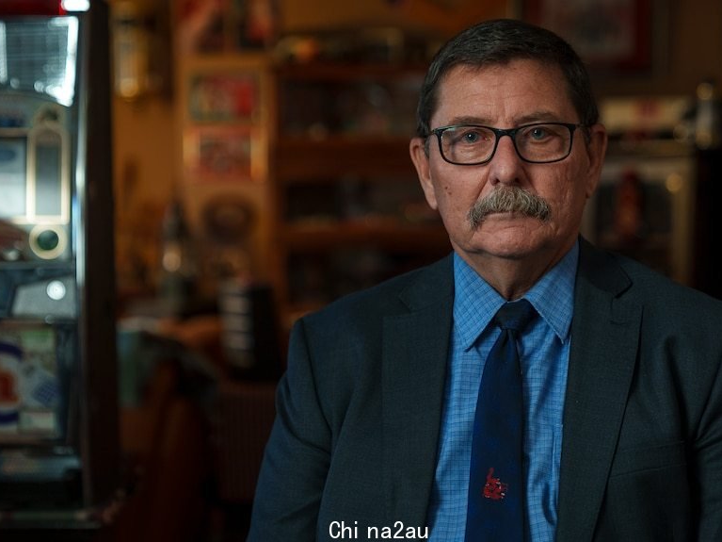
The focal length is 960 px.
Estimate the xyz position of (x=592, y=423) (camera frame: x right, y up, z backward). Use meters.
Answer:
(0.32, -0.21, -1.32)

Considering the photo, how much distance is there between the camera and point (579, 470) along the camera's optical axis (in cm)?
131

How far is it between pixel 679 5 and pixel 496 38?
420 centimetres

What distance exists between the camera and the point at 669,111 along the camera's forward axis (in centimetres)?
470

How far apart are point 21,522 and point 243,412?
97 cm

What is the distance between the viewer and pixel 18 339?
2275 mm

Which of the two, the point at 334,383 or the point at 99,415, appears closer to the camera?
the point at 334,383

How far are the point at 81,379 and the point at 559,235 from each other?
52.1 inches

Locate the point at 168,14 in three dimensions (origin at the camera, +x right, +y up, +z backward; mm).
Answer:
(-1286, 1715, -6442)

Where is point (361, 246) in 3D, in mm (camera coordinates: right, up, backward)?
(5, 136, -5305)

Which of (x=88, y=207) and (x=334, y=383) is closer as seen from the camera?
(x=334, y=383)

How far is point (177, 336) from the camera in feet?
14.1

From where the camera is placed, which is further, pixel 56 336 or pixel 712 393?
pixel 56 336

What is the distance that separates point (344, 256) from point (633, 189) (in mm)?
1686

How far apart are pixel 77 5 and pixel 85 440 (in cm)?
102

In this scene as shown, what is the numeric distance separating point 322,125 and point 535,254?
158 inches

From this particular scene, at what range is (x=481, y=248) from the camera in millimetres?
1377

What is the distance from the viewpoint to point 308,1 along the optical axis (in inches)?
214

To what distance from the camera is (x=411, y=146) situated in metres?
1.54

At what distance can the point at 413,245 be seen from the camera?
5.26m

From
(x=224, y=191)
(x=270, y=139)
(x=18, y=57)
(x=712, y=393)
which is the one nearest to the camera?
(x=712, y=393)

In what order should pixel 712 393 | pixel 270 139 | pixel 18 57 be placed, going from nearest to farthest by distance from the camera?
pixel 712 393 → pixel 18 57 → pixel 270 139

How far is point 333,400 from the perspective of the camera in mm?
1451
